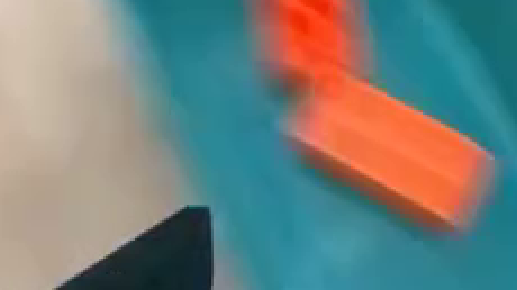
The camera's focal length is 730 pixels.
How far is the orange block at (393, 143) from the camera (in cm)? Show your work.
True size ≈ 3.4 cm
Opposite edges: (368, 191), (413, 108)
Size in pixels = √((413 - 368)² + (191 - 108)²) = 94 px
Depth = focal length · true size / size in pixels = 730 · 3.4 / 94 = 26.4 cm
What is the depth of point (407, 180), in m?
0.253
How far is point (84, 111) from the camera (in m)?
0.274
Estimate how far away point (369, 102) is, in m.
0.262
